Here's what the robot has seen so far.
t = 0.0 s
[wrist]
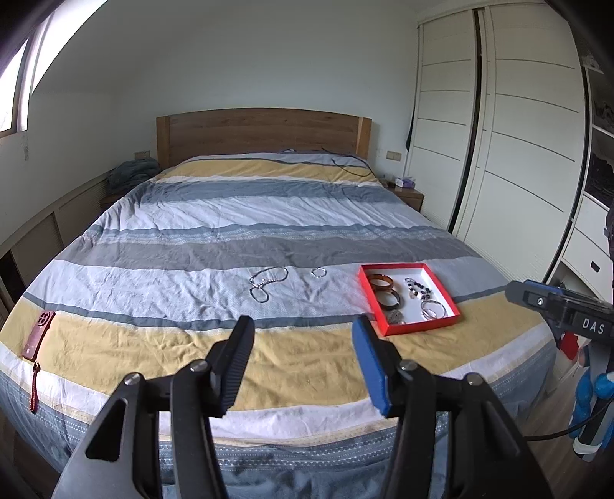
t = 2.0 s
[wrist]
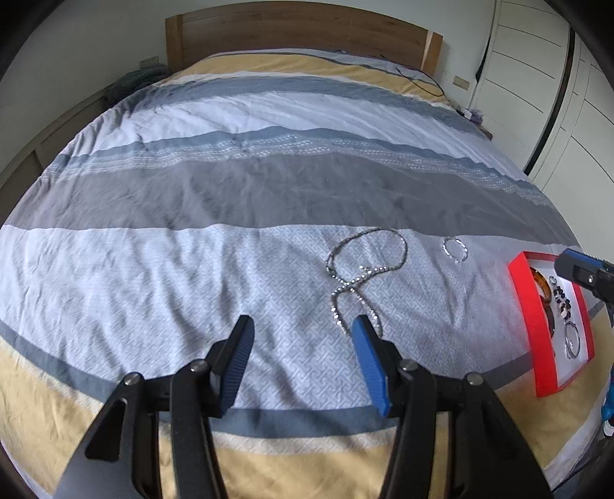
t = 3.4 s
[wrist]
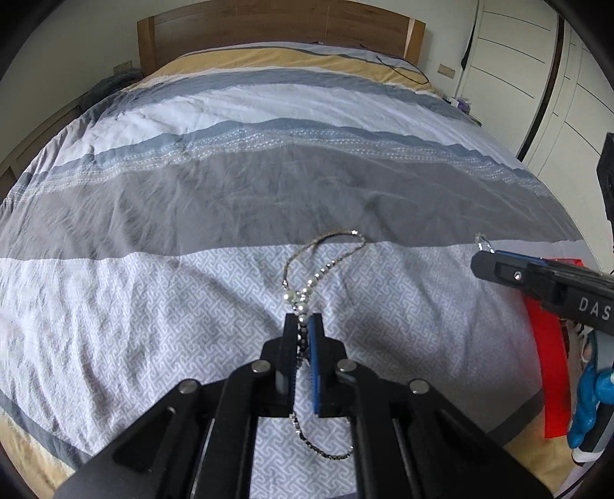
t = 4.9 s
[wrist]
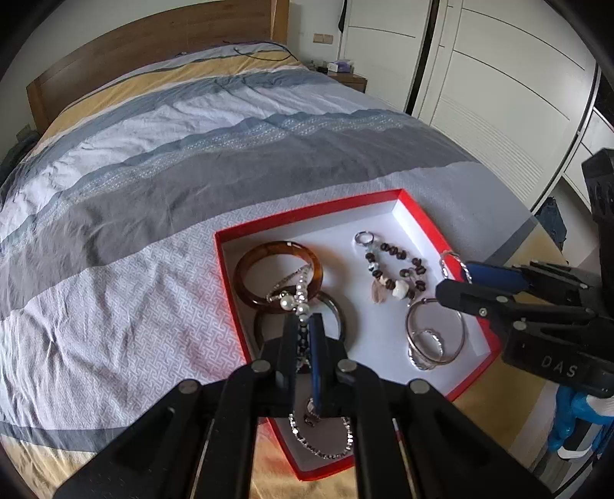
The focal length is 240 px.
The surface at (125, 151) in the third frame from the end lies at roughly 35.6 centimeters from the camera.
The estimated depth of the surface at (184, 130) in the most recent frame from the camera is 39.2 centimeters.
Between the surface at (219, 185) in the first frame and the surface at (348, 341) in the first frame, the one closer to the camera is the surface at (348, 341) in the first frame.
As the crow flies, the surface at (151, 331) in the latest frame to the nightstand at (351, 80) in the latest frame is 174.9 centimeters.
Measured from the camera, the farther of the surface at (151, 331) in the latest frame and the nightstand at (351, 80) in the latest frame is the nightstand at (351, 80) in the latest frame.
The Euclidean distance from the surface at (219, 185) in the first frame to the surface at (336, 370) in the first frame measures 118.1 centimeters.
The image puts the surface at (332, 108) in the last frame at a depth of 49.4 centimeters.
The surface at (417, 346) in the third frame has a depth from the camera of 14.5 centimeters.
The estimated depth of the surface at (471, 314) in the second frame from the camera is 20.5 centimeters.
